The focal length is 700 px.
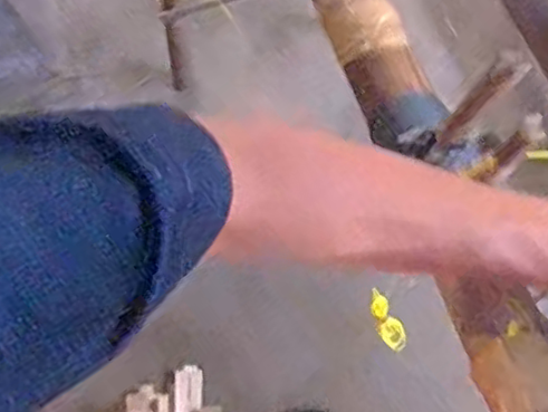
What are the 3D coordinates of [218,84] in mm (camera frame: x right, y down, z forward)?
(-107, -238, 1369)

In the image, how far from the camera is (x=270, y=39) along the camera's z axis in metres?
1.29

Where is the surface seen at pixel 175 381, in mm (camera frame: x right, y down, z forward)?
(-147, 268, 1148)

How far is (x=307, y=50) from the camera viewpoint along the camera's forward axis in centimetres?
132.1

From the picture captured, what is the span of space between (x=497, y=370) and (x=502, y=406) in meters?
0.02

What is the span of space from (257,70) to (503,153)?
1.03 meters

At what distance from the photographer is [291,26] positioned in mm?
1280

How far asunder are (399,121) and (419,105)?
0.053ft

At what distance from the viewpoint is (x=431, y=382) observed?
1233 mm

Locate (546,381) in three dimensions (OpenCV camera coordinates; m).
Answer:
(0.146, 0.094, 0.367)

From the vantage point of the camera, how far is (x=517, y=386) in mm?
371

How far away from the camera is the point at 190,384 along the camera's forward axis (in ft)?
3.83

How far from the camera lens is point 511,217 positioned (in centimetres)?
28.9

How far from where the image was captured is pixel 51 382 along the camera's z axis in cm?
27.6

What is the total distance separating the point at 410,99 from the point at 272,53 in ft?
3.03

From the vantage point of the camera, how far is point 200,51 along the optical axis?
129.6cm
